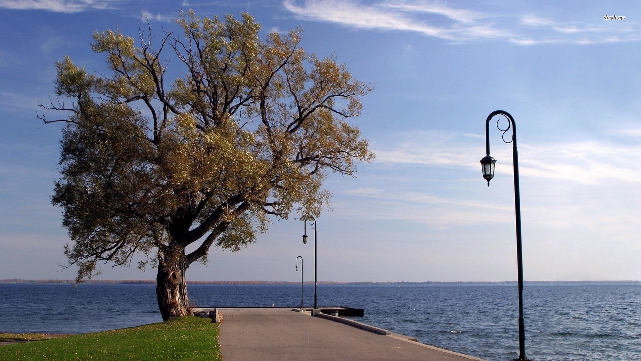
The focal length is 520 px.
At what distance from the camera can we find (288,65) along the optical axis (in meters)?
24.2

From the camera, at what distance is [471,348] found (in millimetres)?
28953

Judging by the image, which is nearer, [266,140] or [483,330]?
[266,140]

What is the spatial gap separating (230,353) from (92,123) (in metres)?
12.4

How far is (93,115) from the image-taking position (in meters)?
21.7

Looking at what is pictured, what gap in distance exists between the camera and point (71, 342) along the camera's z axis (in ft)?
56.0

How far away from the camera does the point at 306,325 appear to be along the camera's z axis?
22.6 metres

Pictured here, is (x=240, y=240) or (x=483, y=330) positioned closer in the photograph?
(x=240, y=240)

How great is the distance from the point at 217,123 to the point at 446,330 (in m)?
25.3

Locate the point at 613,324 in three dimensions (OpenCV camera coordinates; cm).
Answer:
(2628, 1288, 4638)

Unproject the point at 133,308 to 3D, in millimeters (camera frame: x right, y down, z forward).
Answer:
(-28053, 19128, 77562)

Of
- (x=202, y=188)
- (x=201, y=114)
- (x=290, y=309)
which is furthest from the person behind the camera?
(x=290, y=309)

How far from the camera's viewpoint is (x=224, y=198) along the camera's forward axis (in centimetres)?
2094

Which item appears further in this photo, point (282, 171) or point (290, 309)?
point (290, 309)

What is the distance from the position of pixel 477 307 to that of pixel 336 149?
189ft

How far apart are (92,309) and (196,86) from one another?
6222cm

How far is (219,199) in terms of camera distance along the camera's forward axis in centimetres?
2262

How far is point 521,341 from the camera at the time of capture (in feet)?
38.3

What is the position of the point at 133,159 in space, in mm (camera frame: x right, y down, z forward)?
(-7773, -881, 21453)

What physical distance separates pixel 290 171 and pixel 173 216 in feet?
18.9

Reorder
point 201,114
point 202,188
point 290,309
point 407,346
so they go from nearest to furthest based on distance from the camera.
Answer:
point 407,346
point 202,188
point 201,114
point 290,309

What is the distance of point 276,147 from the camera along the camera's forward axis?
22156 millimetres

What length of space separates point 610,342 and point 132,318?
4539 centimetres
